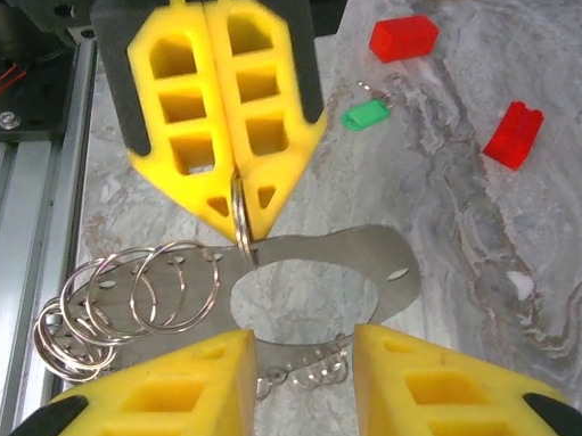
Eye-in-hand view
- finger-to-green key near column 366, row 115 gap: 0.312 meters.
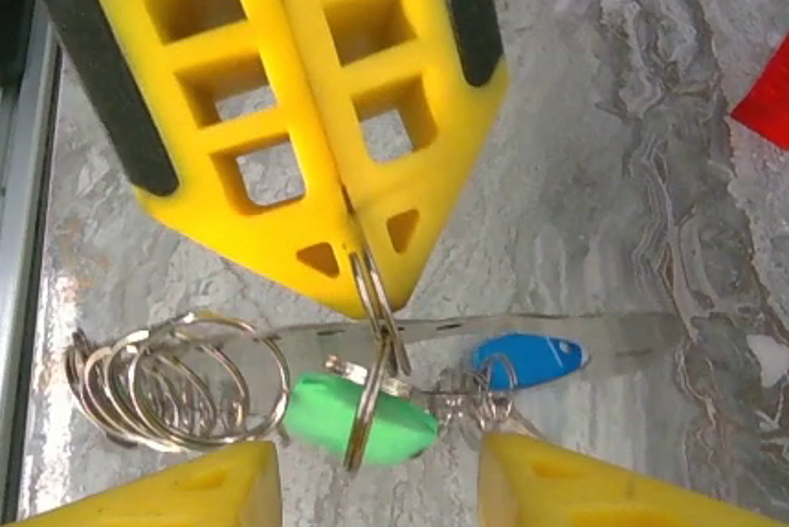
- finger-to-blue key near column 531, row 358 gap: 0.193 meters.
